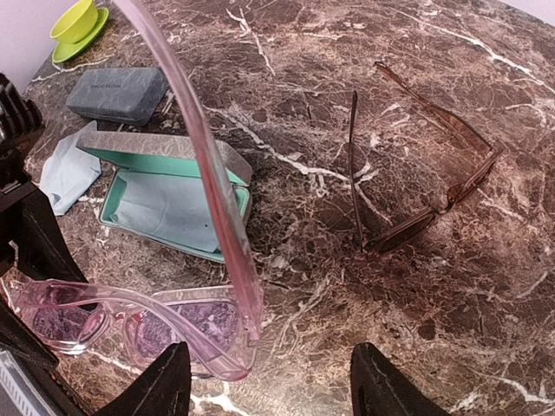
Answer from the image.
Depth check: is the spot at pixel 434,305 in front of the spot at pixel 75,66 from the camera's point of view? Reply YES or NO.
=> YES
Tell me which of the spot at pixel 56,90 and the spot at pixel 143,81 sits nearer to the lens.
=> the spot at pixel 143,81
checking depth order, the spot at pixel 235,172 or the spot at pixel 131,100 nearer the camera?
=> the spot at pixel 235,172
